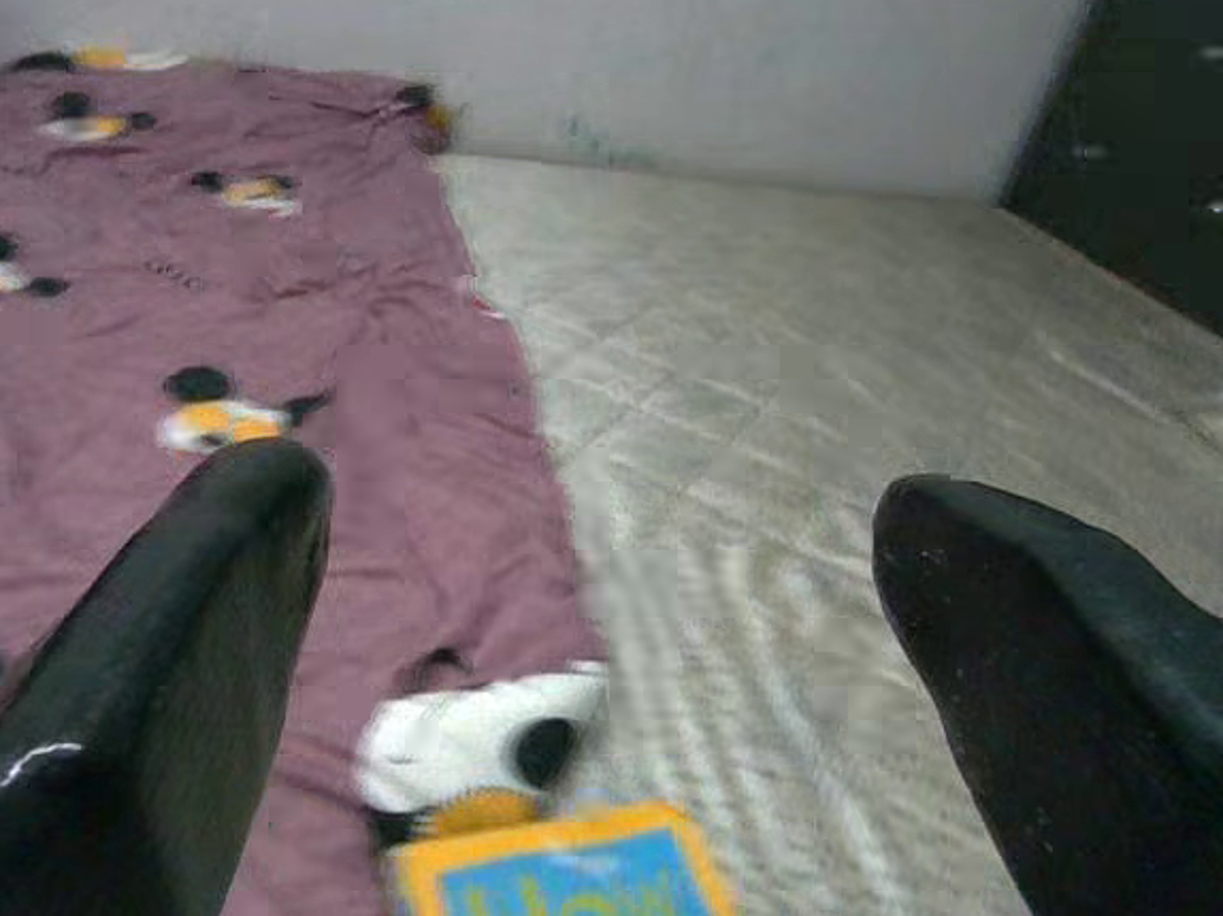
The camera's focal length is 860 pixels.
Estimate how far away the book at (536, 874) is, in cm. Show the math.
True size ≈ 17.3 cm
Edges: (390, 874), (721, 874)
Apparent size = 721 − 390 = 331 px
Distance from the camera = focal length × true size ÷ apparent size = 860 × 17.3 ÷ 331 = 44.9 cm
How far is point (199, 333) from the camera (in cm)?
77.4
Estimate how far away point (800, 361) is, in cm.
97.8
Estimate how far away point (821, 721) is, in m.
0.56
